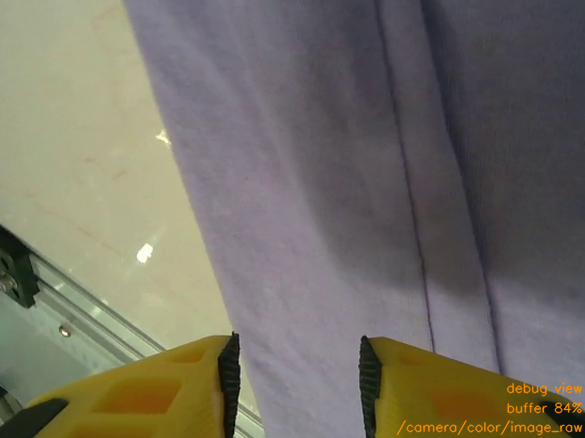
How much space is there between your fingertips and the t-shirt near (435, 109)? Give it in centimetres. 6.0 cm.
